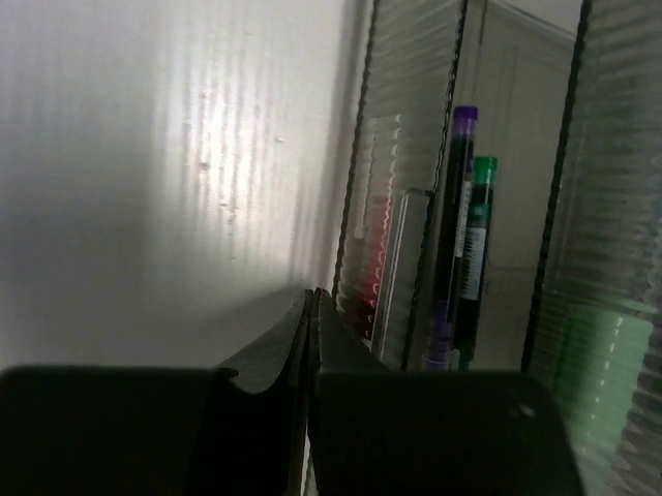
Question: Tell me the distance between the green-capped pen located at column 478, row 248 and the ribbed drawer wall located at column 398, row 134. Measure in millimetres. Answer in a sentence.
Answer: Taking depth into account, the green-capped pen located at column 478, row 248 and the ribbed drawer wall located at column 398, row 134 are 59 mm apart.

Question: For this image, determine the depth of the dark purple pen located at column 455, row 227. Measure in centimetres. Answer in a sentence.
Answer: In this image, the depth of the dark purple pen located at column 455, row 227 is roughly 15.8 cm.

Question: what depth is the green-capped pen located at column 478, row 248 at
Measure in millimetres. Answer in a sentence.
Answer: The green-capped pen located at column 478, row 248 has a depth from the camera of 163 mm.

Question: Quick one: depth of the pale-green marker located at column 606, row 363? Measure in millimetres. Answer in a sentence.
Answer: The distance between the lens and the pale-green marker located at column 606, row 363 is 103 mm.

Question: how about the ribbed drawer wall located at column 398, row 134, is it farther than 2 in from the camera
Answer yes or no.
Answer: Yes.

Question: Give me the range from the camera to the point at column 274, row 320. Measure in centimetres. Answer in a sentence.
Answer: The estimated depth of the point at column 274, row 320 from the camera is 15.3 cm.

